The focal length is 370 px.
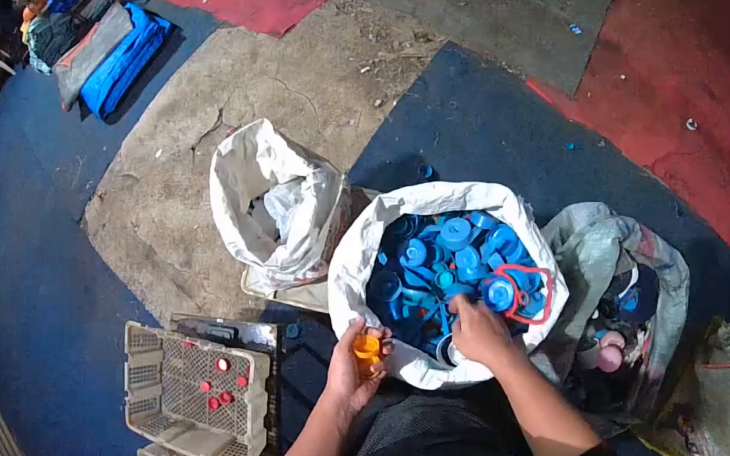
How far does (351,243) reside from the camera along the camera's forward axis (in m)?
0.582

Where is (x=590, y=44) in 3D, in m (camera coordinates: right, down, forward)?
(1.223, -1.087, 1.599)

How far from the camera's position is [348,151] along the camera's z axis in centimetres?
153.3

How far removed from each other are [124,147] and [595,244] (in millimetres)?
2148

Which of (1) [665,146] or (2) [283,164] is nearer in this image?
(2) [283,164]

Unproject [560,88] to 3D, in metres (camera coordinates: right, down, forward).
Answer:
(0.921, -0.705, 1.508)

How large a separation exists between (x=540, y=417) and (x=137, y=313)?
1.816 metres

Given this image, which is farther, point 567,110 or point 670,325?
point 567,110

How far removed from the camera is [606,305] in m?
0.709

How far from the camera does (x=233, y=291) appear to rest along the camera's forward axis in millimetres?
1479

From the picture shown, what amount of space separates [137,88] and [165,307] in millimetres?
1249

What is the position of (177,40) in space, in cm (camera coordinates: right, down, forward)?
(-111.5, -110.4, 172.6)

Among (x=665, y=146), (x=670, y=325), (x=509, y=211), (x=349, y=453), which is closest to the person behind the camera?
(x=349, y=453)

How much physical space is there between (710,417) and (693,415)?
0.291 ft

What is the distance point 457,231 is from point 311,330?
0.981m

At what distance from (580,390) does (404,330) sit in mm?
470

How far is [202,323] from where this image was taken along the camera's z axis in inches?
42.03

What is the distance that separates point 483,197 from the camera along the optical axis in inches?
22.49

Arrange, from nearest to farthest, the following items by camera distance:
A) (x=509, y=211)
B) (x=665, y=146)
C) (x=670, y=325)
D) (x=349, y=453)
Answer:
1. (x=349, y=453)
2. (x=509, y=211)
3. (x=670, y=325)
4. (x=665, y=146)

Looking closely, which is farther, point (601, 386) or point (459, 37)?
point (459, 37)

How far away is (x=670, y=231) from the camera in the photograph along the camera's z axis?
1.225 metres

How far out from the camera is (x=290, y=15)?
5.688 feet

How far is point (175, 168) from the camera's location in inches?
64.57
